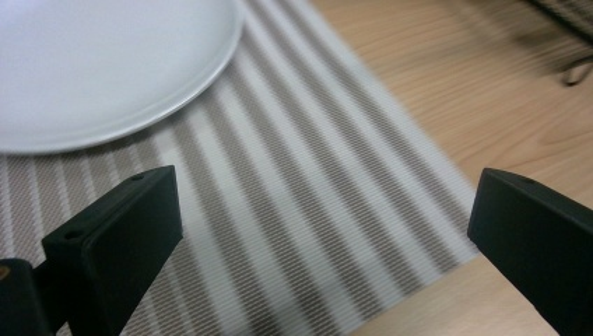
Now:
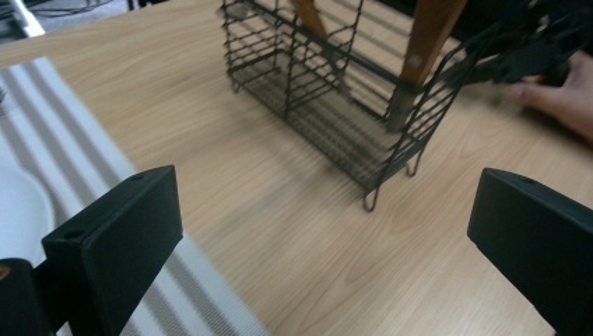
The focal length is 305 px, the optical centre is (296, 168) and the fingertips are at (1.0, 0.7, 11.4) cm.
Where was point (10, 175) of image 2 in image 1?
out of view
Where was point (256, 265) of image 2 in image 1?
[438, 103]
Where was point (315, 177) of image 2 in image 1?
[502, 42]
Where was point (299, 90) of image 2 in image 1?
out of view
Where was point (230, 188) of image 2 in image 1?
[405, 32]
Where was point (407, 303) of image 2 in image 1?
out of view
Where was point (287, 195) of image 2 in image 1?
[470, 51]
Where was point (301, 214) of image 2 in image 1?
[487, 71]
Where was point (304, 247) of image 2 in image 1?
[490, 100]
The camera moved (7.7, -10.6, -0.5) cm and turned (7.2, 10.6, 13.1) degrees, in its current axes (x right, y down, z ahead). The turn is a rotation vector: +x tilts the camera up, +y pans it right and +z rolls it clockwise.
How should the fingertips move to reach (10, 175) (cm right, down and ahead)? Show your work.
Same point in image 1: out of view, so can't triangulate
Depth by eye ≈ 23.9 cm
Right of the camera ≈ -22.7 cm
Down from the camera ≈ 0.6 cm
From the fingertips = (right, down, depth) - fingertips = (-22.7, 0.6, 23.9) - (1.0, 0.7, 11.4) = (-23.7, -0.1, 12.5) cm
Is that point where the fingertips would close? no
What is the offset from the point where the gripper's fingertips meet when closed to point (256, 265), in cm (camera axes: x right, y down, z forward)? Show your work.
Same point in image 1: (438, 103)
Lens distortion: small
Corrected for the turn = (438, 103) rotated by (-7.2, -10.6, -13.1) degrees = (360, 123)
Shift in y = 123 - 265 = -142 px
Pixels from centre = 123 - 168 = -45 px
Depth = (focal length * move down - pixels from centre * move ahead) / shift = (305 * (-10.6) - (-45) * (-0.5)) / (-142) = (-3233 - 22.5) / (-142) = -3255.5 / (-142) = 22.9 cm
Right of the camera = (x - centre x) * depth / focal length = (256 - 296) * 22.9 / 305 = -3.0 cm
Down from the camera = (y - centre y) * depth / focal length = (265 - 168) * 22.9 / 305 = 7.3 cm
From the fingertips = (right, down, depth) - fingertips = (-3.0, 7.3, 22.9) - (1.0, 0.7, 11.4) = (-4.0, 6.6, 11.5) cm
Is that point where the fingertips would close? no
